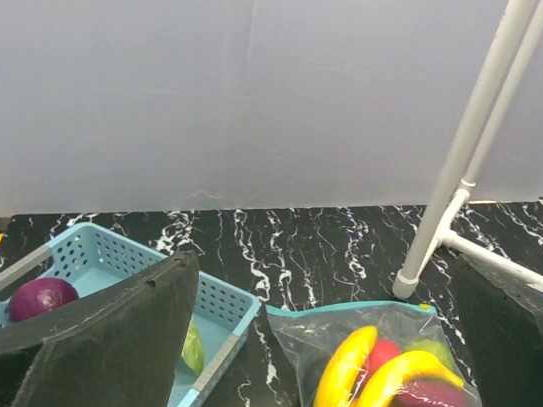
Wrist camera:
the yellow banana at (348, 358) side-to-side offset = Right: 2.4 centimetres.
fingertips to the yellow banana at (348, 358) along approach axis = 11.0 centimetres.
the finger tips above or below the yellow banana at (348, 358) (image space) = Above.
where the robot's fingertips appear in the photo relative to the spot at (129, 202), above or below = Below.
